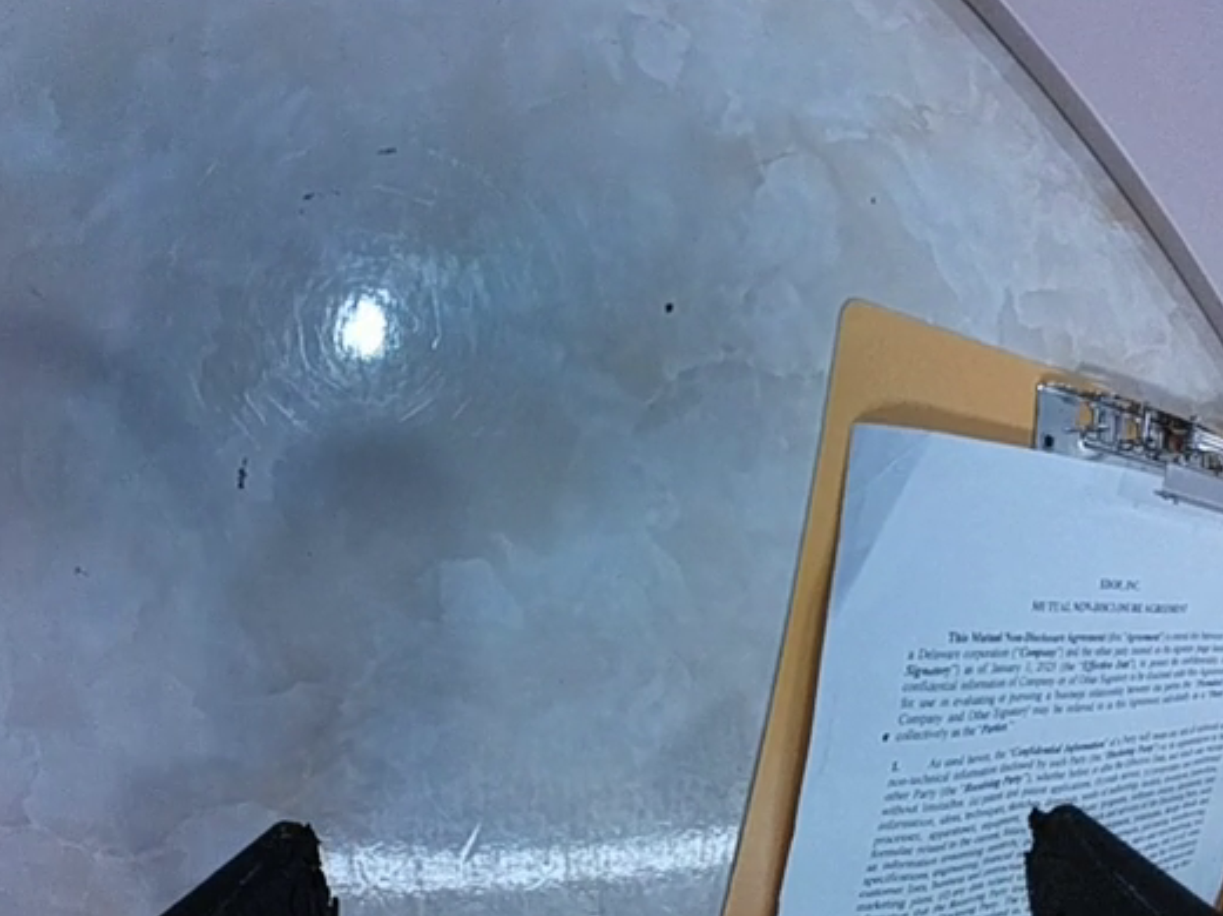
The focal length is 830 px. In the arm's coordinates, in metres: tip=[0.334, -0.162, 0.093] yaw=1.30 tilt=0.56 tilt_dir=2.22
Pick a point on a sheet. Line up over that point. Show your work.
Sheet: pixel (1050, 635)
Going straight down, the gripper lands at: (530, 691)
Gap right in the image ≈ 0.149 m
Gap up in the image ≈ -0.005 m, after correcting for the viewing angle (in raw pixels, the point is above the landing spot)
Image right, in the arm's axes = (cos(yaw), sin(yaw)) = (cos(1.30), sin(1.30)) = (0.267, 0.964)
Image up, in the arm's axes = (-sin(yaw), cos(yaw)) = (-0.964, 0.267)
Move = gap right × image right + gap up × image up = 0.149 × (0.267, 0.964) + (-0.005) × (-0.964, 0.267) = (0.045, 0.142) m
Goal = tip + move = (0.334, -0.162) + (0.045, 0.142) = (0.379, -0.020) m
Length of the move = √(0.045² + 0.142²) = 0.149 m
Lined up to begin with (within 0.02 m)? 0.149 ≥ 0.02, so no
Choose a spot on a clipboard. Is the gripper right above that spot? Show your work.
Clipboard: pixel (904, 374)
Going straight down, the gripper lands at: (530, 691)
Gap right in the image ≈ 0.097 m
Gap up in the image ≈ 0.069 m
Image right, in the arm's axes = (cos(yaw), sin(yaw)) = (cos(1.30), sin(1.30)) = (0.267, 0.964)
Image up, in the arm's axes = (-sin(yaw), cos(yaw)) = (-0.964, 0.267)
Move = gap right × image right + gap up × image up = 0.097 × (0.267, 0.964) + 0.069 × (-0.964, 0.267) = (-0.041, 0.112) m
Goal = tip + move = (0.334, -0.162) + (-0.041, 0.112) = (0.293, -0.050) m
Length of the move = √((-0.041)² + 0.112²) = 0.119 m
Lined up (within 0.02 m)? 0.119 ≥ 0.02, so no
